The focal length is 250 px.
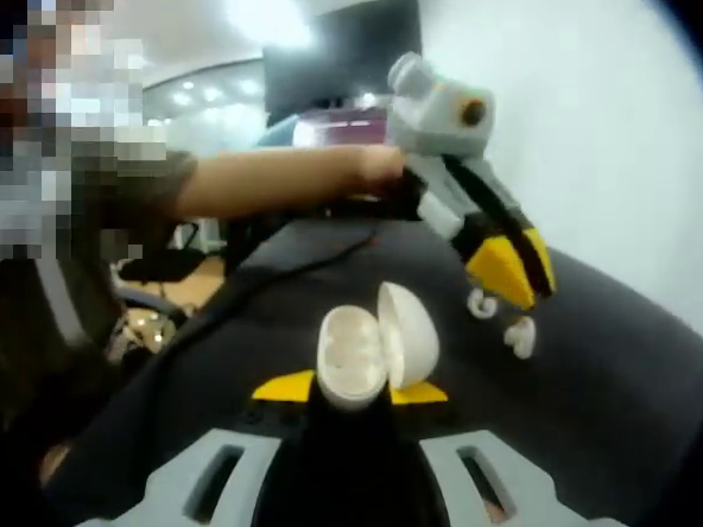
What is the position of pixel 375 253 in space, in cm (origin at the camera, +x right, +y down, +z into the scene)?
(3.6, -1.5, 36.9)

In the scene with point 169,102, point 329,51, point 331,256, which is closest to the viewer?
point 331,256

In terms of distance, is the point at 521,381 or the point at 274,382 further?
the point at 521,381

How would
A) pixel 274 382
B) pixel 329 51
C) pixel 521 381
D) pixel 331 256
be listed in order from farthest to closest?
pixel 329 51 > pixel 331 256 > pixel 521 381 > pixel 274 382

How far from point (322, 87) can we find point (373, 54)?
0.701ft

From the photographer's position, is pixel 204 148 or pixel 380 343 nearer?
pixel 380 343

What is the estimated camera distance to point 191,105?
7.224 feet

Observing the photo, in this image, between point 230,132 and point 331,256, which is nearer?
point 331,256

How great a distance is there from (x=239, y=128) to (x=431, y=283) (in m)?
3.00

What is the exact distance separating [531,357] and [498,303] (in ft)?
0.30

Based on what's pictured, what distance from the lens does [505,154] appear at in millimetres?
735

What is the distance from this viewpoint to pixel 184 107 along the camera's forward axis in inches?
86.54

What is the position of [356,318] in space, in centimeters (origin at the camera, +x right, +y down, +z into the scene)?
(0.3, 2.8, 12.5)

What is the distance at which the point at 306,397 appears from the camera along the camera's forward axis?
8.7 centimetres

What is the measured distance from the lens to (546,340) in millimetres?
153

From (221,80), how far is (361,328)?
3.36 metres

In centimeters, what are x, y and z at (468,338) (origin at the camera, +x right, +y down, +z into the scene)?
(8.5, 5.5, 16.4)

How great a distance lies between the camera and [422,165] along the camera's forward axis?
0.16 m

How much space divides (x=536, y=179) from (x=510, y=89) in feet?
1.20

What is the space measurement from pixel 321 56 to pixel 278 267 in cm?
78.4

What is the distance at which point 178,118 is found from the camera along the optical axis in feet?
7.37

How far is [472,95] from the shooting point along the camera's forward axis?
12.9 cm

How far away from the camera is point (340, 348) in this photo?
109mm
